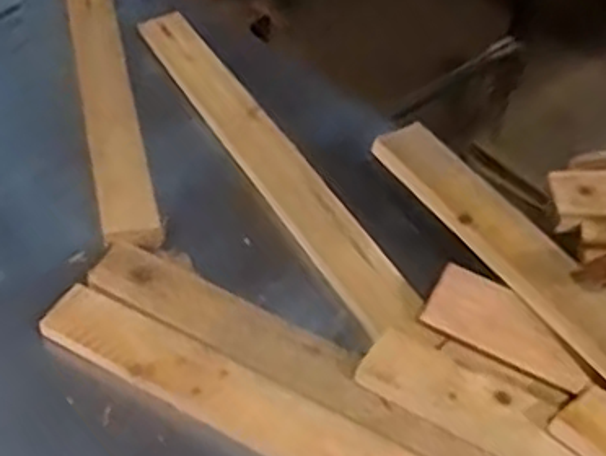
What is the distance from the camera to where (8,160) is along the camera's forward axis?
2.912 ft

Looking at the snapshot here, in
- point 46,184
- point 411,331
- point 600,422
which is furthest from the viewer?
point 46,184

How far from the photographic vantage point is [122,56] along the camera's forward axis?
0.96 meters

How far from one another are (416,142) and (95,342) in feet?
1.02

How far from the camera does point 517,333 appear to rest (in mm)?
675

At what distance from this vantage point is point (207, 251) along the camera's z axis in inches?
30.69

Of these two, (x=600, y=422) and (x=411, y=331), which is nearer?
(x=600, y=422)

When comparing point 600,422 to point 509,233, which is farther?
point 509,233

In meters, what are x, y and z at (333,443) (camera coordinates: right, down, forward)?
(0.021, 0.152, 0.641)

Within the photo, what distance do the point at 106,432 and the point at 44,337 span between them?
0.316ft

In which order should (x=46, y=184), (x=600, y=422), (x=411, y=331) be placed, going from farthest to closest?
(x=46, y=184), (x=411, y=331), (x=600, y=422)

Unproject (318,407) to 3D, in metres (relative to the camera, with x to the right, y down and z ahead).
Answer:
(0.011, 0.130, 0.660)

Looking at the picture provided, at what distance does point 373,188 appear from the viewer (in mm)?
867

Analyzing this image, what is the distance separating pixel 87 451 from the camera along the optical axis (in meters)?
0.66

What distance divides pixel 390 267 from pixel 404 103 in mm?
728

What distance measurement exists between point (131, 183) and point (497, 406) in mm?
391

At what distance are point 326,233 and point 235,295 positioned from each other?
9.5 centimetres

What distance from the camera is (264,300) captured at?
2.444ft

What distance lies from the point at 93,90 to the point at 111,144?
8.4cm

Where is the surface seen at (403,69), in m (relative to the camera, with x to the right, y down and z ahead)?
(0.285, -0.455, 2.635)

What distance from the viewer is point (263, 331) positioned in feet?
2.33

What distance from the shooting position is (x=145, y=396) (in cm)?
67.4

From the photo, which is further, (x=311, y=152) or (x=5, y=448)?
(x=311, y=152)
